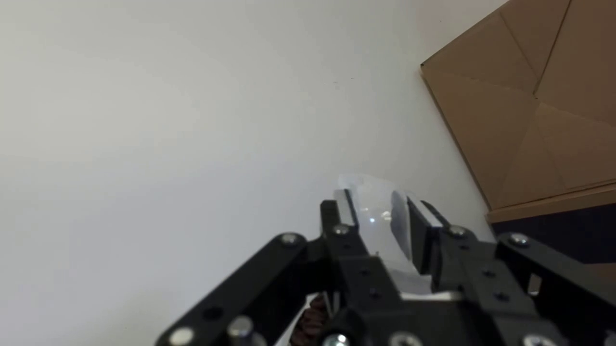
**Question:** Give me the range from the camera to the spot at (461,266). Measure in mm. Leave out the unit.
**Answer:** 98

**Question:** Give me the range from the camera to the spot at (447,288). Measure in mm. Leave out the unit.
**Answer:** 101

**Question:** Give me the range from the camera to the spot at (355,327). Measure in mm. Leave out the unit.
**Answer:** 83

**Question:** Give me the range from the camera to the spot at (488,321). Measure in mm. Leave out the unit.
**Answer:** 77

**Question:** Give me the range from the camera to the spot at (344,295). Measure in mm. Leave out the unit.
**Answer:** 96

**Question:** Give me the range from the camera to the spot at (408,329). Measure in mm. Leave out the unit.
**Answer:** 74

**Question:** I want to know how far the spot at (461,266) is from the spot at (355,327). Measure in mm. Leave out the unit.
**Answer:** 36

